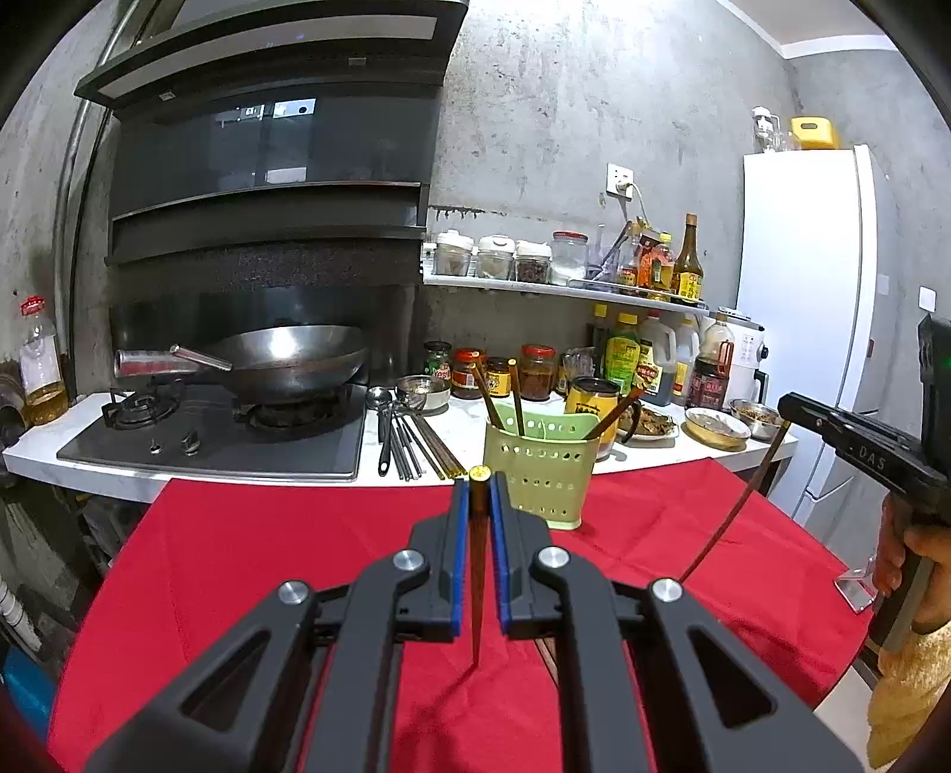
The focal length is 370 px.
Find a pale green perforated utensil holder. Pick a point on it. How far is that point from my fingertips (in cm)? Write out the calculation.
Where the fingertips would meet: pixel (473, 496), depth: about 13.1 cm
Pale green perforated utensil holder: pixel (546, 465), depth: about 41.8 cm
Forward = object depth - fingertip depth = 41.8 - 13.1 = 28.7 cm
Right of the fingertips: about 8.4 cm
Down from the fingertips: about 4.1 cm
Straight-line distance = sqrt(forward^2 + right^2 + down^2) = sqrt(28.7^2 + 8.4^2 + 4.1^2) = 30.2 cm
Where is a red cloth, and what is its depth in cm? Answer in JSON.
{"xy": [206, 540], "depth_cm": 32.9}
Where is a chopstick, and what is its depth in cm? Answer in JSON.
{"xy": [513, 363], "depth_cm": 87.1}
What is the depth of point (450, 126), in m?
0.70
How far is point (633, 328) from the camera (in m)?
0.93
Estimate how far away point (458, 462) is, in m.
0.59
